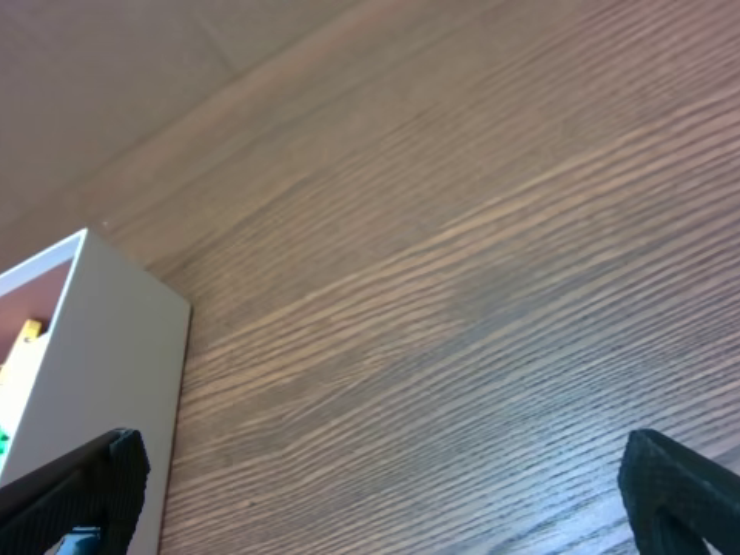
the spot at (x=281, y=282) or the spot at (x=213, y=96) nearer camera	The spot at (x=281, y=282).
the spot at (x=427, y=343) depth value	26 centimeters.
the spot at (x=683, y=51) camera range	29 centimeters.
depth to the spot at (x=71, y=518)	7 centimeters.
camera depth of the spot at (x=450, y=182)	31 centimeters.
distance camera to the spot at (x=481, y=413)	22 centimeters.
